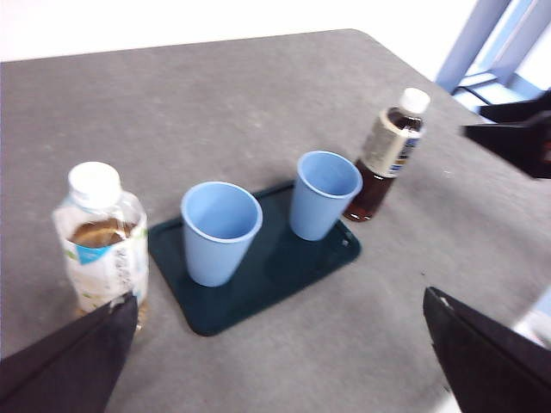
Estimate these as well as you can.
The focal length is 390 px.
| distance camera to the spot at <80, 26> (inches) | 26.9 |
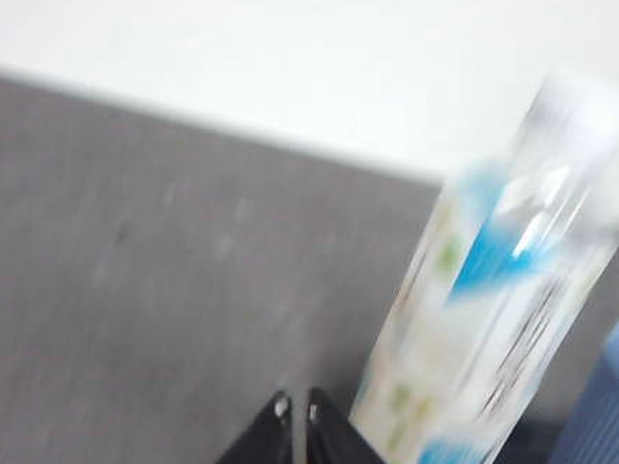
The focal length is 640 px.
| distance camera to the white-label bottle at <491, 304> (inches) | 8.7 |
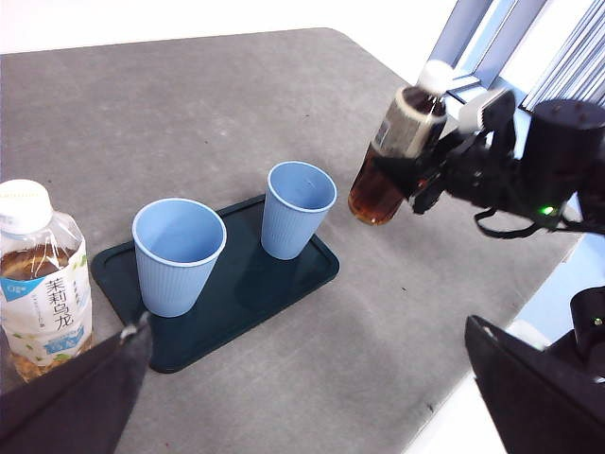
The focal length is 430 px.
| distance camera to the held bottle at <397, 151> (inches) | 20.5 |
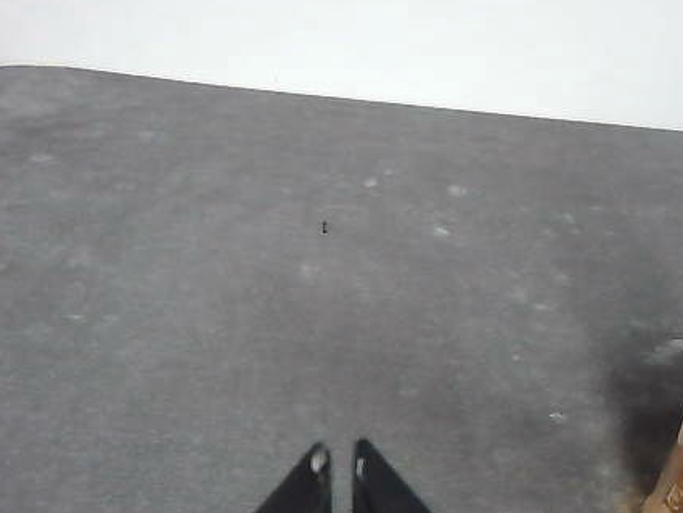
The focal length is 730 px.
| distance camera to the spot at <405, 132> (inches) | 25.6 |
